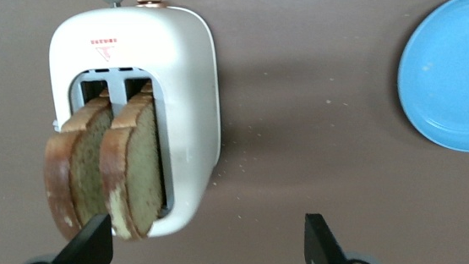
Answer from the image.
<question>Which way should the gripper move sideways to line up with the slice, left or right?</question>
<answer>Left.</answer>
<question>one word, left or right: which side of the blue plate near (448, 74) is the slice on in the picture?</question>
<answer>Left.</answer>
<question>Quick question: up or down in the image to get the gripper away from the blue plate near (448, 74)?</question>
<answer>Down.</answer>
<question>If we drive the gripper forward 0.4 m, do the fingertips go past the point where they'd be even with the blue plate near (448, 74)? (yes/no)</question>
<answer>Yes.</answer>
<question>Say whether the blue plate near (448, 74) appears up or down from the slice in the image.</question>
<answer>Up.</answer>
